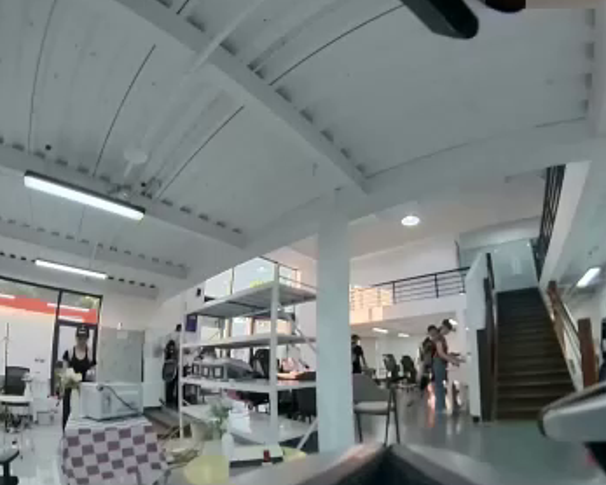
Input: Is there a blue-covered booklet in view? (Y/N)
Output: N
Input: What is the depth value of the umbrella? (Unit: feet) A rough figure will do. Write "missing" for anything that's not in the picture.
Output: missing
